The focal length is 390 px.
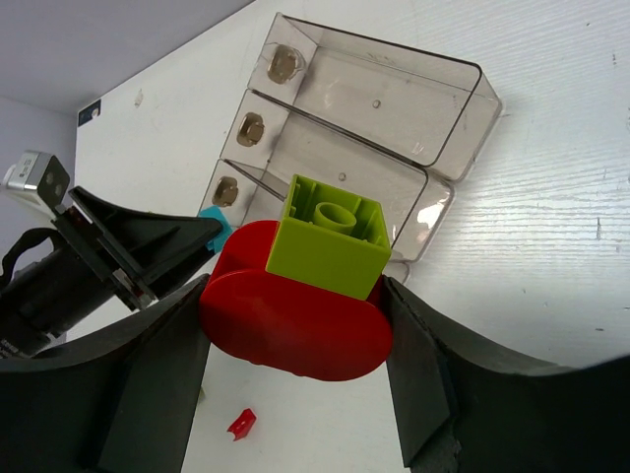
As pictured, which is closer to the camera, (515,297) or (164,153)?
(515,297)

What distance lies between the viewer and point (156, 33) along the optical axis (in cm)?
57.9

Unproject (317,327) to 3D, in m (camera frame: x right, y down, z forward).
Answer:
(0.001, 0.027, 0.121)

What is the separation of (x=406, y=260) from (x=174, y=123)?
17.54 inches

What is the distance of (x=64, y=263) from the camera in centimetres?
29.7

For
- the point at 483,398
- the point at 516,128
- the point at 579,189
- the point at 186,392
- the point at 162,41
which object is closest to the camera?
the point at 483,398

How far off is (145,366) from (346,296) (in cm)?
5.6

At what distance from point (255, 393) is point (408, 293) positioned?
14.93 inches

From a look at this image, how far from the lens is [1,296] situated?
0.914 ft

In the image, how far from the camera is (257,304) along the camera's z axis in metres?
0.12

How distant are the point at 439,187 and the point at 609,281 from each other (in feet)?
0.46

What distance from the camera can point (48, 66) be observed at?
2.207 ft

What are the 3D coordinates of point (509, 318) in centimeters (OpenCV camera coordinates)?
(15.0, 5.9, 29.5)

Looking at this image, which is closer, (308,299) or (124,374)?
(124,374)

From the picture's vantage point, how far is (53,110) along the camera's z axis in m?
0.85

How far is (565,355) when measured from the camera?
27.1cm

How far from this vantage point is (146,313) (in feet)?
0.34

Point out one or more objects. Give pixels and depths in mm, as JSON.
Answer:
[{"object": "stacked green brick", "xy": [329, 242], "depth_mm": 105}]
